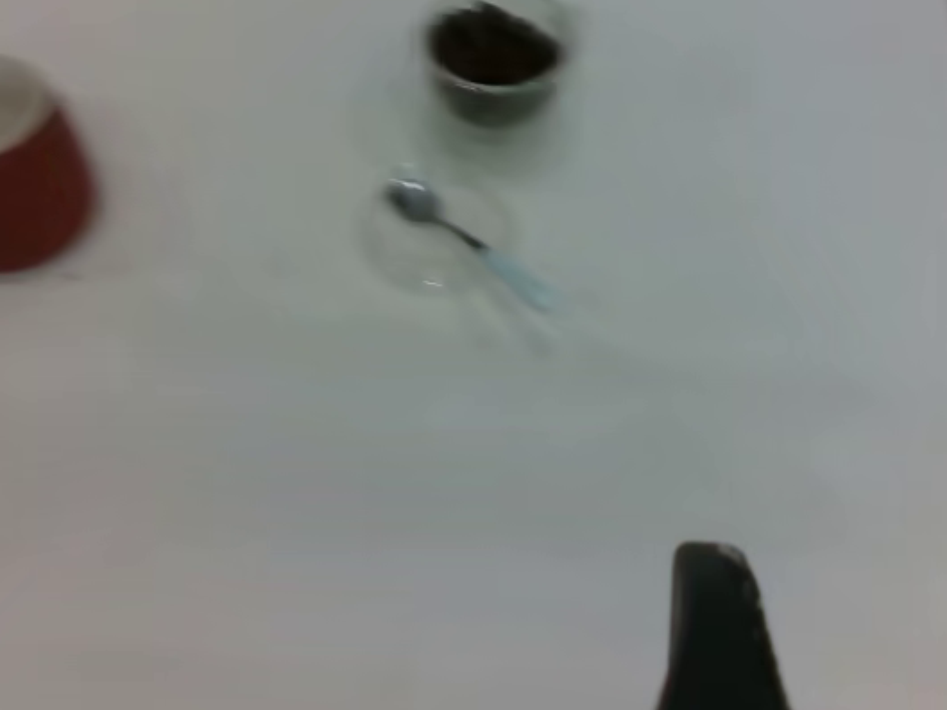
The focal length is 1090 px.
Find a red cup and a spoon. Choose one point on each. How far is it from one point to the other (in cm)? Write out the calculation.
Red cup: pixel (24, 186), depth ≈ 52.7 cm
Spoon: pixel (410, 195), depth ≈ 62.2 cm
Difference across the image ≈ 17.5 cm
Depth difference = 62.2 - 52.7 = 9.5 cm
Total distance = √(difference across the image² + depth difference²) = √(17.5² + 9.5²) = 19.9 cm
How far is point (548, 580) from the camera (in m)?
0.496
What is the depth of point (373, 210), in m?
0.618
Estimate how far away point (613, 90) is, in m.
0.683
